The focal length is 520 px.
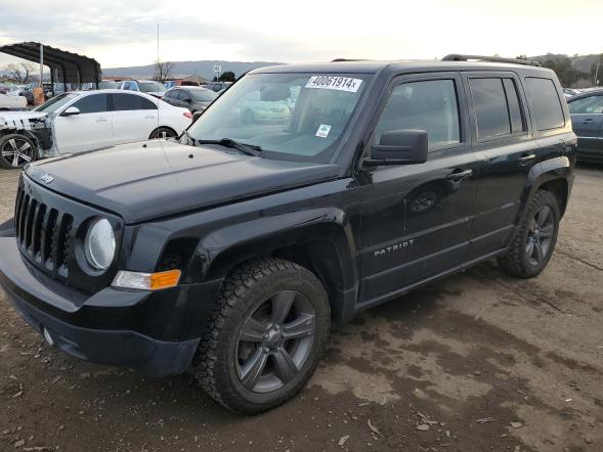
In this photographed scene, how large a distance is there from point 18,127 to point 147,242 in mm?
8949

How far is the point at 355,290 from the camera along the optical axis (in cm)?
310

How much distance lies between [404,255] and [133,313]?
1.79 m

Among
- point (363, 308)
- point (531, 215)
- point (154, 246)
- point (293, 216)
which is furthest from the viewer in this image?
point (531, 215)

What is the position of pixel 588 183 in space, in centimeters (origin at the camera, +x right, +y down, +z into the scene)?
(517, -77, 954)

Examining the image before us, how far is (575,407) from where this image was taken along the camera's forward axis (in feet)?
9.75

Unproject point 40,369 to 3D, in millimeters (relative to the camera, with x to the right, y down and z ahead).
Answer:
(-1580, 870, 3152)

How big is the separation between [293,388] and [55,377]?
1.42m

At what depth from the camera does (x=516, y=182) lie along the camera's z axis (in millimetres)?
4195

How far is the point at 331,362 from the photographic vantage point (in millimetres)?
3341

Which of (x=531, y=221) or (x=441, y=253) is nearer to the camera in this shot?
(x=441, y=253)

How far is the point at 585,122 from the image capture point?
10.8 m

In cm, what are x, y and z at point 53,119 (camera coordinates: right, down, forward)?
(-456, -197, 961)

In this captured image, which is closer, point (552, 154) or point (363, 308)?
point (363, 308)

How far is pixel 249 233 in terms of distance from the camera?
2.47m

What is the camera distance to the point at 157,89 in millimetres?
23790

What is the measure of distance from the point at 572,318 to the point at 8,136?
968 cm

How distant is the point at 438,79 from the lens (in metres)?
3.58

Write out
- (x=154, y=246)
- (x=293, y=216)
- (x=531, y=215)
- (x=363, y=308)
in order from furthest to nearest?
(x=531, y=215) → (x=363, y=308) → (x=293, y=216) → (x=154, y=246)

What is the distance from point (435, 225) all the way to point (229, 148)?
1.45m

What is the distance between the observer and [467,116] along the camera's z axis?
12.2ft

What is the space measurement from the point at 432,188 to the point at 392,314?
1.12 m

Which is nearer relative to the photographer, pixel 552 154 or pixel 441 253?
pixel 441 253
